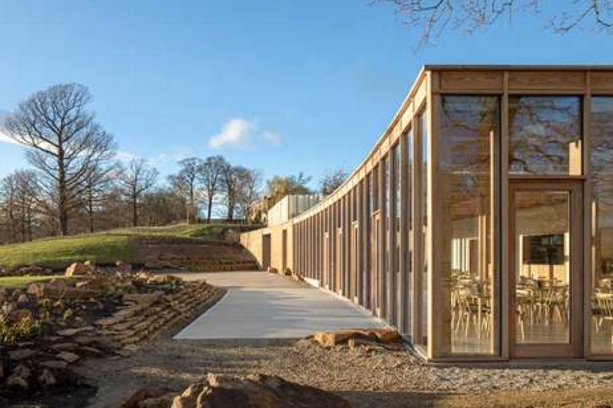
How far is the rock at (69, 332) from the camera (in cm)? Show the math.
Edge pixels: (57, 333), (79, 330)
True size ~ 30.1 cm
Apparent size = sqrt((79 - 57)**2 + (333 - 330)**2) = 22 px
Focal length ~ 700 px
Depth = focal length * true size / apparent size = 700 * 30.1 / 22 = 957.7 cm
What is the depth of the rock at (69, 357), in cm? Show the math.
Edge pixels: (56, 354), (78, 359)
True size ~ 25.7 cm
Apparent size = sqrt((78 - 56)**2 + (359 - 354)**2) = 23 px
Depth = focal length * true size / apparent size = 700 * 25.7 / 23 = 782.2 cm
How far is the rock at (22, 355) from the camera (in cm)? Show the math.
Edge pixels: (9, 356), (36, 351)
True size ~ 28.3 cm
Apparent size = sqrt((36 - 9)**2 + (356 - 351)**2) = 27 px
Depth = focal length * true size / apparent size = 700 * 28.3 / 27 = 733.7 cm
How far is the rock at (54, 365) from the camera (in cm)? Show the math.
Edge pixels: (41, 363), (68, 365)
True size ~ 27.8 cm
Apparent size = sqrt((68 - 41)**2 + (365 - 363)**2) = 27 px
Depth = focal length * true size / apparent size = 700 * 27.8 / 27 = 720.7 cm
